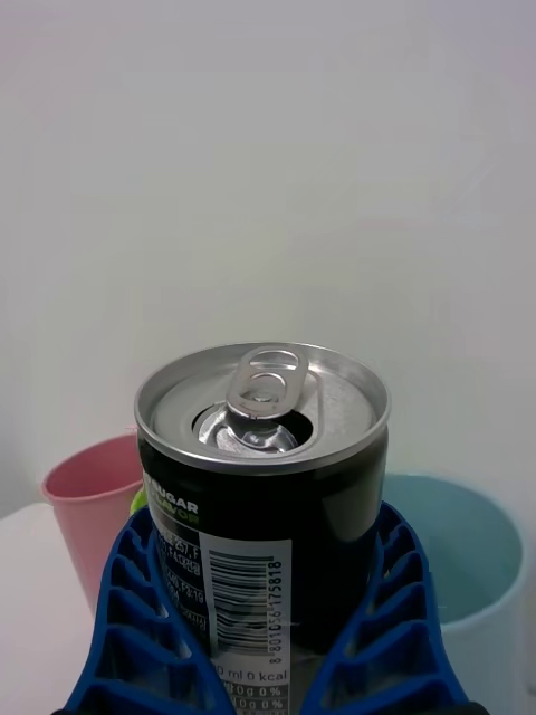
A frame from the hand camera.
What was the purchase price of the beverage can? The purchase price of the can cannot be determined from this photo.
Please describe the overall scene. A black beverage can with a silver top is held between the blue fingers of a gripper. Behind it are a pink container on the left, a light blue container on the right, and a small glimpse of something lime green. The background is a plain, pale wall.
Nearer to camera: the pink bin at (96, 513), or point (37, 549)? the pink bin at (96, 513)
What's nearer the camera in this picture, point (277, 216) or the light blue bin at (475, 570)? the light blue bin at (475, 570)
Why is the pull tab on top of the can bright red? The pull tab is not red; it is silver.
